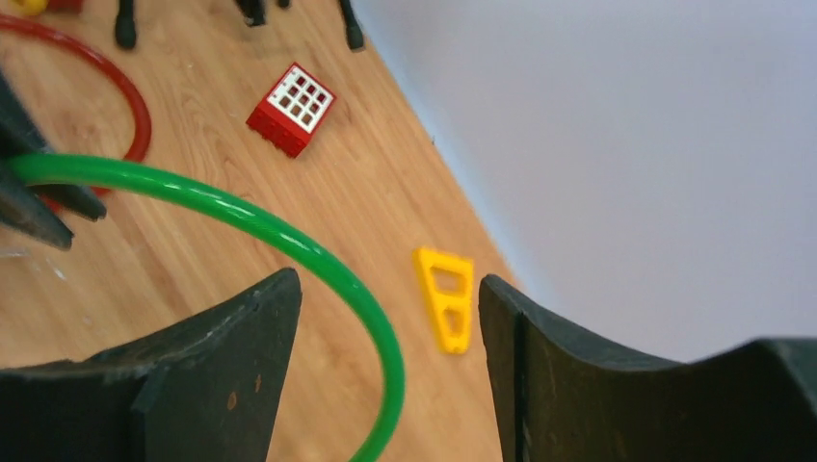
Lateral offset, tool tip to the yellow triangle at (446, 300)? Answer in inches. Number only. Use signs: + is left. -2.2
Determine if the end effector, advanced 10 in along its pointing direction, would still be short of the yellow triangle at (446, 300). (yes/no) No
